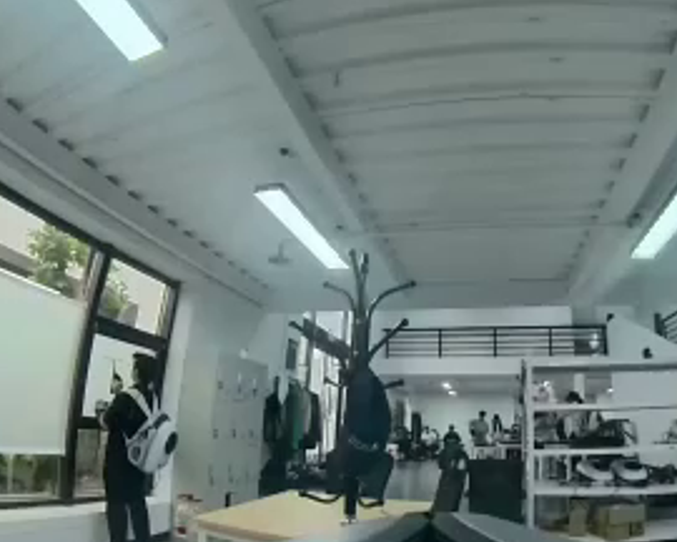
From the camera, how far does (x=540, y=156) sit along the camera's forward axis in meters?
2.123

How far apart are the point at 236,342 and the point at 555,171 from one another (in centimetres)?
378.4

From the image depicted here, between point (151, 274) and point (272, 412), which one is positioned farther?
point (272, 412)

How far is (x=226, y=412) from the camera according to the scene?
3.531 meters

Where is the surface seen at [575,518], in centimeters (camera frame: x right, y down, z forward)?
(208.0, 223.3, 250.7)

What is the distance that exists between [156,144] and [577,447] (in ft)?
14.074

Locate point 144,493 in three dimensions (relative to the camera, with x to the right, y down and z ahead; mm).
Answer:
(-1654, 1704, 2685)

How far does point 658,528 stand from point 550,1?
13.505 feet

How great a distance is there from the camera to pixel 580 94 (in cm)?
162.7

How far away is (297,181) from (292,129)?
0.767m

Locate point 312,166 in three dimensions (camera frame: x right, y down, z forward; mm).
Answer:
(-165, -621, 2299)

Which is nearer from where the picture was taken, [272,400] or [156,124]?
[156,124]

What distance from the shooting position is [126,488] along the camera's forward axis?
2.573 metres

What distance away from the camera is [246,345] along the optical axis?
4.682 meters

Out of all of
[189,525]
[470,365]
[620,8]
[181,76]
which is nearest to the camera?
[620,8]

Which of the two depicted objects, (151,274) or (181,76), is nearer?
(181,76)

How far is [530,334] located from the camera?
4805 millimetres

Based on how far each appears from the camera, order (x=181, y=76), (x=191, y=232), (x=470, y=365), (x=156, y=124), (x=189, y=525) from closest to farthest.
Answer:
(x=181, y=76), (x=156, y=124), (x=189, y=525), (x=191, y=232), (x=470, y=365)

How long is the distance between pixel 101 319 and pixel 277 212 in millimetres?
1976

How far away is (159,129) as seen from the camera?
7.805 ft

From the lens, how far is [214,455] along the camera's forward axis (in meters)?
3.284

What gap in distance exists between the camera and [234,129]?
2337 millimetres

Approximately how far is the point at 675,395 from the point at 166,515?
213.39 inches
